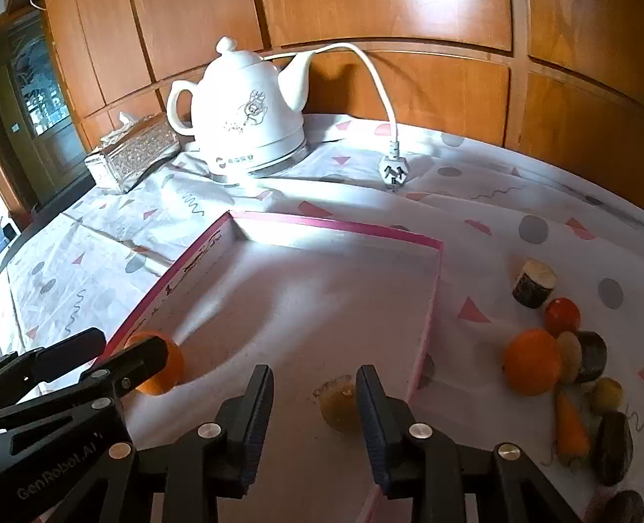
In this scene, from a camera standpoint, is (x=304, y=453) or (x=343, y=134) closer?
(x=304, y=453)

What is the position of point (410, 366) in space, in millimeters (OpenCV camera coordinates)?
(52, 60, 164)

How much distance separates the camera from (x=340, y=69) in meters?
0.39

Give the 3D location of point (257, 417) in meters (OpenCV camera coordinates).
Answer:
(-0.019, 0.046, 0.081)

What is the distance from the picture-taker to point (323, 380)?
16.5 centimetres

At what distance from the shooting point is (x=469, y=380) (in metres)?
0.16

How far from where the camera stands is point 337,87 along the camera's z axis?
1.366 ft

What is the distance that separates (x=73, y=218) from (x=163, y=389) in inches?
20.52

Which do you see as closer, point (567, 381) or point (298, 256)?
point (567, 381)

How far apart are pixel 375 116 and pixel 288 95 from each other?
14.6 centimetres

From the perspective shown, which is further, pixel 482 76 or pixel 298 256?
pixel 482 76

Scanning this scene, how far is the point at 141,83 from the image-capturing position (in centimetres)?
60.8

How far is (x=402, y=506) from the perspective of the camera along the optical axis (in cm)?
10.8

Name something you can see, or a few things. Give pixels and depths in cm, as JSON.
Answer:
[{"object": "tissue box", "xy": [133, 156], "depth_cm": 46.3}, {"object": "kettle", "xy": [249, 114], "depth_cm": 32.9}, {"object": "kiwi", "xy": [339, 404], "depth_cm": 13.4}, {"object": "tray", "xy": [429, 323], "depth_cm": 16.8}]

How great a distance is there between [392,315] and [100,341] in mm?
192

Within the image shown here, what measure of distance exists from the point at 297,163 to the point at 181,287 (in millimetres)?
244

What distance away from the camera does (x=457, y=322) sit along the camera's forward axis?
187 mm

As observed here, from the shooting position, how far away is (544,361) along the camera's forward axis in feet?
0.42
